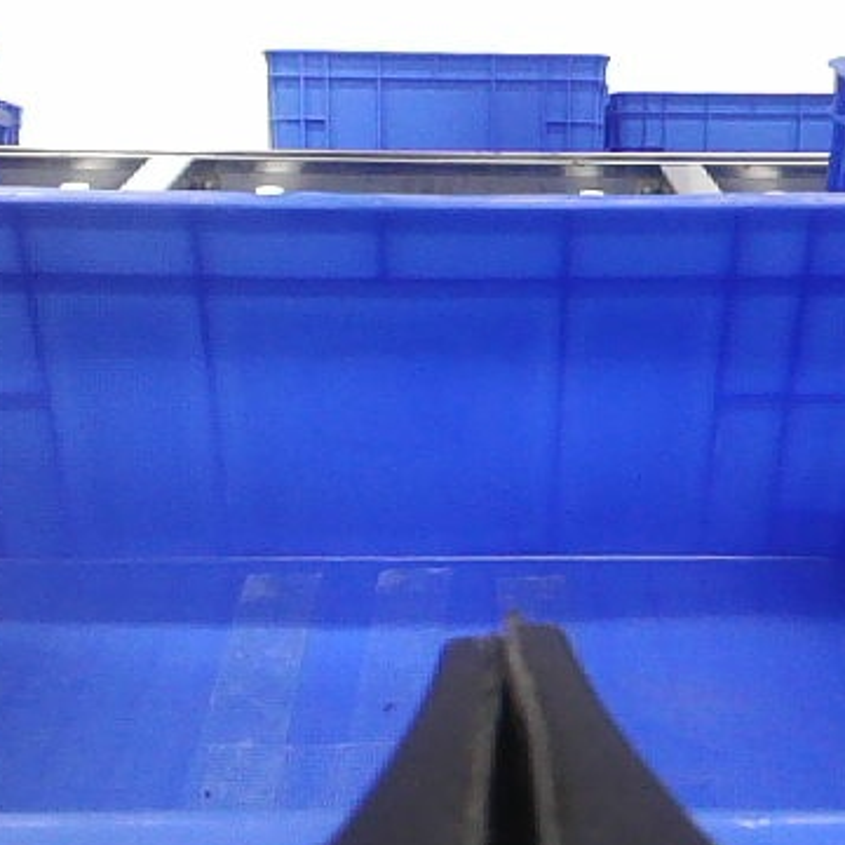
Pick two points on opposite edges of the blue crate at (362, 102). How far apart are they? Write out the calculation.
Physical size: about 36.5 cm
Opposite edges: (270, 100), (603, 103)
Apparent size = sqrt((603 - 270)^2 + (103 - 100)^2) = 333 px
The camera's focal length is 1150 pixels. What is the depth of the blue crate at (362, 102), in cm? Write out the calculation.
Distance from the camera = focal length * physical size / apparent size = 1150 * 36.5 / 333 = 126.1 cm
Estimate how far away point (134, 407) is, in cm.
44.9
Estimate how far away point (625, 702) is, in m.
0.408
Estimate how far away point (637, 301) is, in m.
0.431
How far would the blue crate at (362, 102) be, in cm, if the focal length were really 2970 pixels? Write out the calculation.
Distance from the camera = focal length * physical size / apparent size = 2970 * 36.5 / 333 = 325.5 cm
